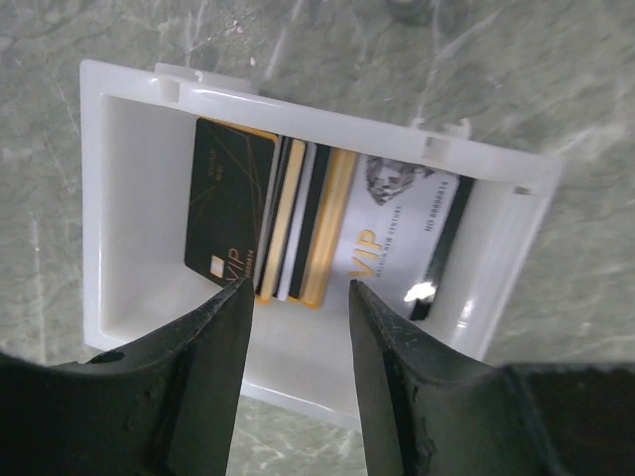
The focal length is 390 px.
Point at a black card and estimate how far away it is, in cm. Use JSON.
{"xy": [227, 207], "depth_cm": 20.1}
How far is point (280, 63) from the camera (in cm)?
19.6
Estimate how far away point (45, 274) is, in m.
0.27
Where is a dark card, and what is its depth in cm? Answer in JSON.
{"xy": [446, 248], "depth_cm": 19.4}
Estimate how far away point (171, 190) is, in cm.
19.4
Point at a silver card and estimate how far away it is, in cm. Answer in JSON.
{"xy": [397, 238], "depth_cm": 19.2}
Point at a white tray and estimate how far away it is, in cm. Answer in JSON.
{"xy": [119, 197], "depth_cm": 15.5}
